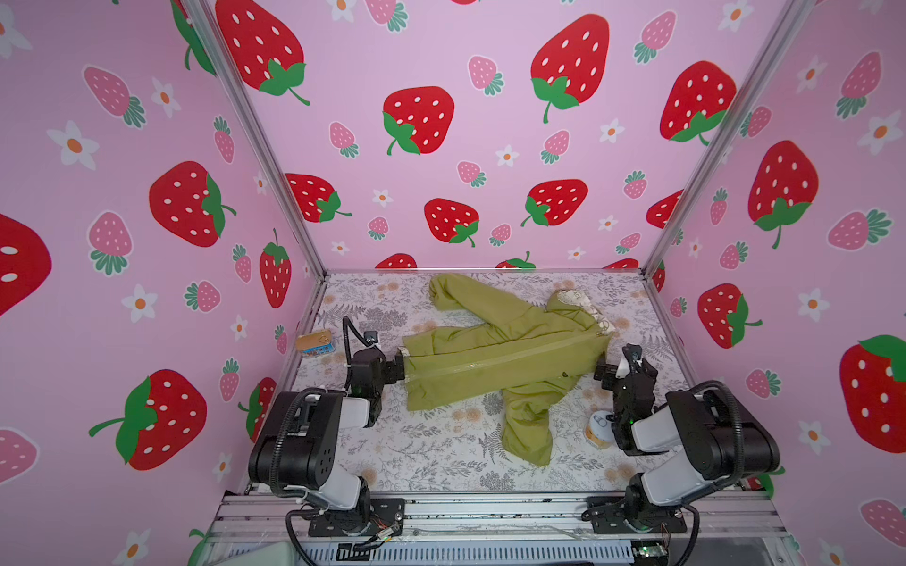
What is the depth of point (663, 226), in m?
1.136
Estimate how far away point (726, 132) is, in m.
0.875
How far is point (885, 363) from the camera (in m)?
0.551
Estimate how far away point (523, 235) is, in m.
1.169
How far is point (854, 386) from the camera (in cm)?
60.3
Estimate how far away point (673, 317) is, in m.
1.148
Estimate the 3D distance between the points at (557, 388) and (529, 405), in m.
0.088
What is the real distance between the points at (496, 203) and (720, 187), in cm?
61.1
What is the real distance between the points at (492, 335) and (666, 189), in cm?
68.5
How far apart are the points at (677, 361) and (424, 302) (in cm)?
79.9
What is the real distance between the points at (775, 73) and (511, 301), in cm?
83.1
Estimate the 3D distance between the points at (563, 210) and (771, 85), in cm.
53.4
